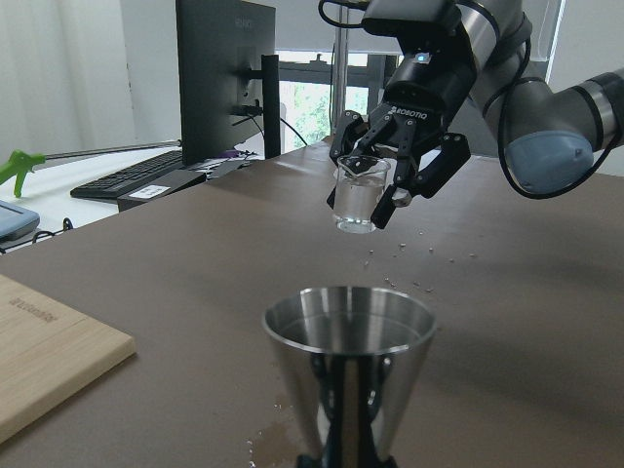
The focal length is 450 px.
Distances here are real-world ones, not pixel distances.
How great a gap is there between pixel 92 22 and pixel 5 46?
0.53 m

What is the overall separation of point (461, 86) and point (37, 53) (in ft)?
8.22

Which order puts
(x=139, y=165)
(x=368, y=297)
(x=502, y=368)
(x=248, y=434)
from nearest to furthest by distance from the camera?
(x=368, y=297), (x=248, y=434), (x=502, y=368), (x=139, y=165)

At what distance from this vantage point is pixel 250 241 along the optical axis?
659 mm

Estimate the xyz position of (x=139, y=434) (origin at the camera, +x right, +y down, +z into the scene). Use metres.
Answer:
(-0.129, 0.147, 0.337)

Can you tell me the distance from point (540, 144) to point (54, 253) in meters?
0.60

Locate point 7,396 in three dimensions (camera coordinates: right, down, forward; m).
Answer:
(-0.233, 0.122, 0.344)

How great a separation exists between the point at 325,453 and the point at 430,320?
0.150 feet

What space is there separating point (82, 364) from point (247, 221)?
38.4 centimetres

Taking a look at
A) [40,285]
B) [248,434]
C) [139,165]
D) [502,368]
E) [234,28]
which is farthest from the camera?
[139,165]

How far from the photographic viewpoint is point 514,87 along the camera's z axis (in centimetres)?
47.9

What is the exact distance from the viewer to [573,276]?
0.59 m

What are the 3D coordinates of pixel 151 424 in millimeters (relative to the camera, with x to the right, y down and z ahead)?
(-123, 144, 346)

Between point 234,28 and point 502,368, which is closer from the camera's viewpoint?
point 502,368

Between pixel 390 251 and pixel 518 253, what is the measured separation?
0.18 meters

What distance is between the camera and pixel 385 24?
406mm

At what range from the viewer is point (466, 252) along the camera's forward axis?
64.7 cm

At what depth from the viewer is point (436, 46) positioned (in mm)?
417

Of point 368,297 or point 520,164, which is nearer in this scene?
point 368,297

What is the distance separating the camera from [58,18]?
2.23 meters

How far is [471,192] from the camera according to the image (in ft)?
2.96

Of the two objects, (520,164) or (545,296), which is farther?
(545,296)

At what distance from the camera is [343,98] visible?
1.31 meters
